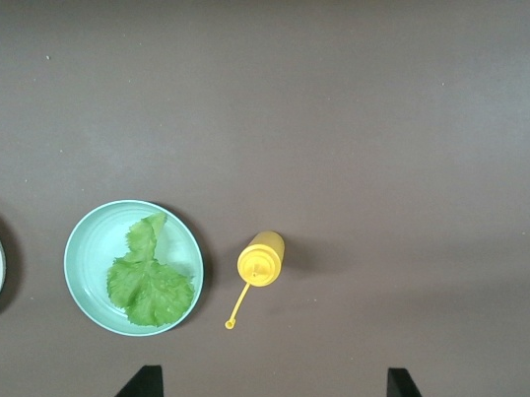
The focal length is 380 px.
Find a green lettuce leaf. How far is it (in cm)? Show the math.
Pixel: (154, 295)
Endpoints: (128, 232), (163, 323)
Size in pixels = sqrt((163 - 128)**2 + (323 - 232)**2) = 97 px
Physical size ~ 14.2 cm
Distance from the camera = focal length * physical size / size in pixels = 380 * 14.2 / 97 = 55.6 cm
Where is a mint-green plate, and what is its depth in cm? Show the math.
Pixel: (97, 241)
Endpoints: (64, 267), (203, 267)
Size in pixels = 203 - 64 = 139 px
Physical size ~ 19.9 cm
Distance from the camera = focal length * physical size / size in pixels = 380 * 19.9 / 139 = 54.4 cm
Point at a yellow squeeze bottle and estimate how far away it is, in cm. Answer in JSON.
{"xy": [260, 260], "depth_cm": 41.2}
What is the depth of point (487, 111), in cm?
52.9
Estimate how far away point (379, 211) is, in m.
0.55
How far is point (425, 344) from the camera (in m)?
0.58
